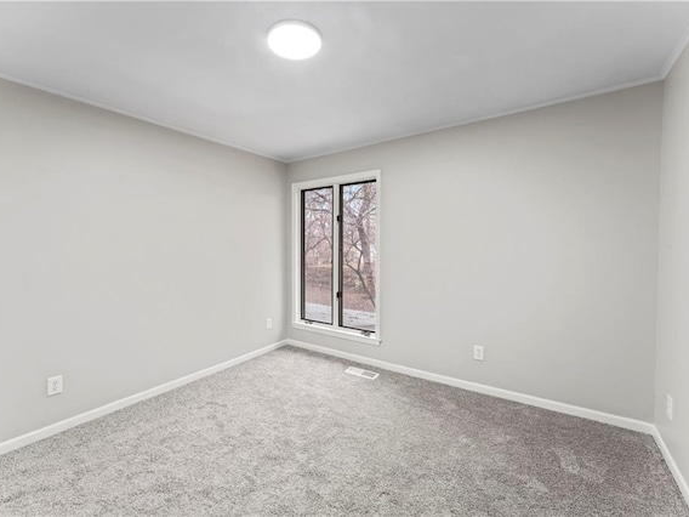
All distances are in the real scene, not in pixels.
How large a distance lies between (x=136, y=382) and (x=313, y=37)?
2.82 m

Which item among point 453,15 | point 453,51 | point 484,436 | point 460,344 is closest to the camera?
point 453,15

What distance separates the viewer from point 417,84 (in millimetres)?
2347

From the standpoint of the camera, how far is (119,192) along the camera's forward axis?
266 centimetres

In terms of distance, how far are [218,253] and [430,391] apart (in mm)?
2360

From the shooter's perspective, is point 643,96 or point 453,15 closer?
point 453,15

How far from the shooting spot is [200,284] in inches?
130

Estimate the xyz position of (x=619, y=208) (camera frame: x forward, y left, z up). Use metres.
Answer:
(2.45, -1.86, 0.34)

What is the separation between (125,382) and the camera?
8.92ft

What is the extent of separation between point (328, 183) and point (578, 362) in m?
2.82

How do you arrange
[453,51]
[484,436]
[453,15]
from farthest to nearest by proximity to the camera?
[484,436] → [453,51] → [453,15]

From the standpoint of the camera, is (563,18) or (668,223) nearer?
(563,18)

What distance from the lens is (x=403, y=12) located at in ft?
5.33

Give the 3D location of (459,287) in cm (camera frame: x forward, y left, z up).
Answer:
(313, -101, -25)

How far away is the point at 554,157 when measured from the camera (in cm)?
267

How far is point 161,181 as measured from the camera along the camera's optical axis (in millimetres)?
2955

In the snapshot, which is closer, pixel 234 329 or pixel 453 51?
pixel 453 51

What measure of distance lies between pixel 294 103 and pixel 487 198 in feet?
5.70

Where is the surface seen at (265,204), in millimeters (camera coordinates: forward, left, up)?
(3993, 918, 621)

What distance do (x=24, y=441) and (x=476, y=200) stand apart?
3.67 meters

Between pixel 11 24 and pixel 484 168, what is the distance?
3113mm

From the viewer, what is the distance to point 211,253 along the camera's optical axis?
3.38m

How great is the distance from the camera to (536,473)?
197cm
